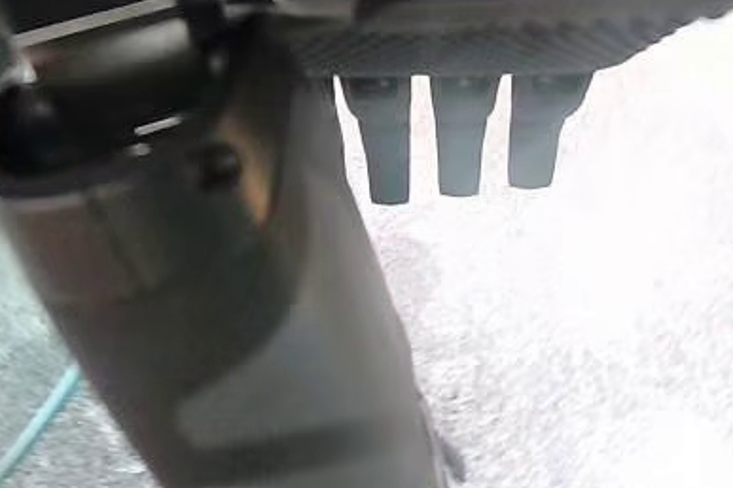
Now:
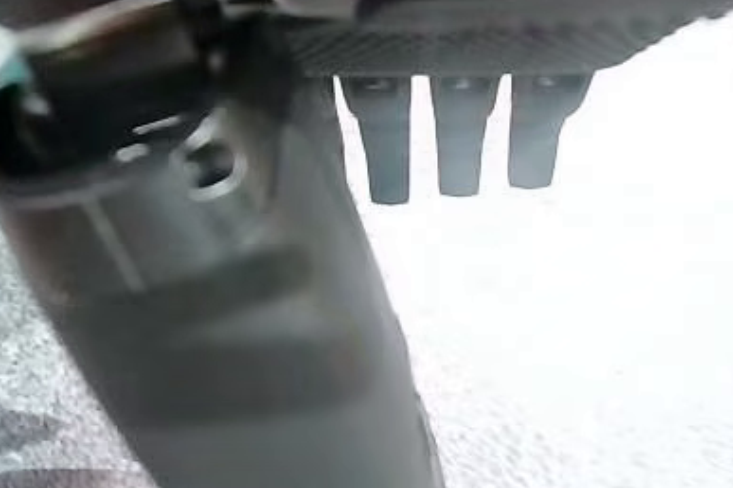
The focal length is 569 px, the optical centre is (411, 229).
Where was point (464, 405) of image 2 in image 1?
[518, 337]
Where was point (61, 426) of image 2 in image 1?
hidden
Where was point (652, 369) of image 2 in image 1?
[681, 279]
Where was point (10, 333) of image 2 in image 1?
hidden
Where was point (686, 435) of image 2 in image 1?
[721, 330]
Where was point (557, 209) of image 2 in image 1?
[574, 155]
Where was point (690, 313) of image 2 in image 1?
[712, 222]
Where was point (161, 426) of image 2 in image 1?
on the gripper
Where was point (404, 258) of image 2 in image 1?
[445, 225]
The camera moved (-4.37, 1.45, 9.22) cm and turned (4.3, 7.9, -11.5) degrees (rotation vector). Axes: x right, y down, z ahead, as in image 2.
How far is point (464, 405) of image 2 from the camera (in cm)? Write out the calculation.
Match in image 1: (518, 337)
Lens distortion: small
Corrected for the turn = (518, 337) rotated by (-4.3, -7.9, 11.5) degrees = (412, 392)
Parallax in x = 412 - 464 = -52 px
Pixels from centre = 412 - 411 = 1 px
Depth = (focal length × move right - pixels from centre × move ahead) / parallax = (569 × (-4.37) - 1 × 9.22) / (-52) = (-2486.53 - 9.22) / (-52) = -2495.75 / (-52) = 48.0 cm
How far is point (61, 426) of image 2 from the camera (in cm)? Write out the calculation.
Match in image 1: hidden, so can't triangulate
Depth ≈ 42.3 cm
